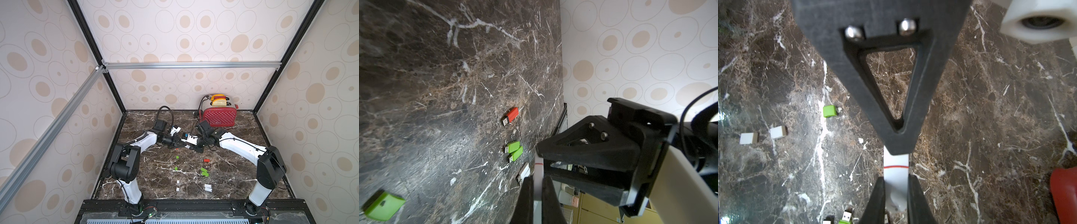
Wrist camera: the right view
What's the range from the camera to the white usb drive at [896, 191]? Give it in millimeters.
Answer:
Close to 91 millimeters.
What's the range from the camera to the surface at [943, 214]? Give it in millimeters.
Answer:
Close to 209 millimeters.
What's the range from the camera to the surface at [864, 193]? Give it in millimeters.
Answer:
Close to 203 millimeters.
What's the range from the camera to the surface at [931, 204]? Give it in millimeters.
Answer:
Close to 209 millimeters.
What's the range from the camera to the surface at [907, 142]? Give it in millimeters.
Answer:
Close to 76 millimeters.
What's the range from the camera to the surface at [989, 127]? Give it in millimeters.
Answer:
Close to 238 millimeters.
